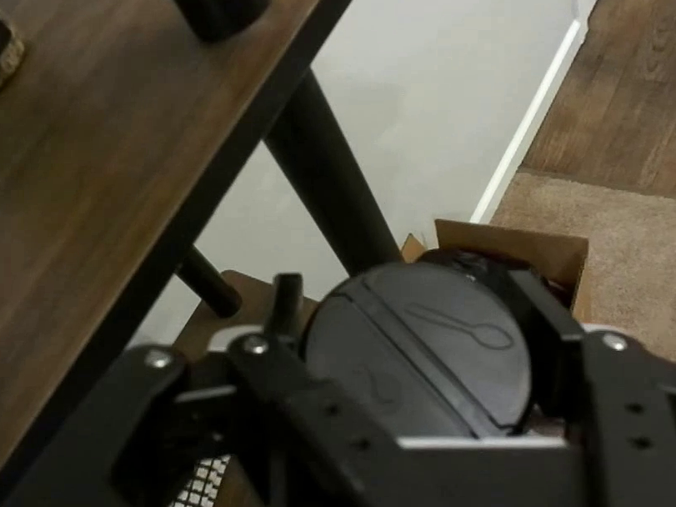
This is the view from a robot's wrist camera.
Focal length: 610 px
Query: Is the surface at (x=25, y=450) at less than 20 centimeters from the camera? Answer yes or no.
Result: Yes
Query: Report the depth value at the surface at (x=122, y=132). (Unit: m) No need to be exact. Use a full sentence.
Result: The range from the camera to the surface at (x=122, y=132) is 0.18 meters.
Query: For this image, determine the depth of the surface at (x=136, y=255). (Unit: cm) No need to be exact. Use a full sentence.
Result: The surface at (x=136, y=255) appears at a camera distance of 15 centimeters.
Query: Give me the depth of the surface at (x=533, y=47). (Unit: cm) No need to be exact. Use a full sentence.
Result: The camera sees the surface at (x=533, y=47) at a depth of 151 centimeters.
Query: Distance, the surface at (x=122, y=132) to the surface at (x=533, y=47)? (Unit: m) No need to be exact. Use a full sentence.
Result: Measured in 3D, the distance from the surface at (x=122, y=132) to the surface at (x=533, y=47) is 1.50 meters.
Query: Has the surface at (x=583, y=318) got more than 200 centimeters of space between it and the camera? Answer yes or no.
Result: No
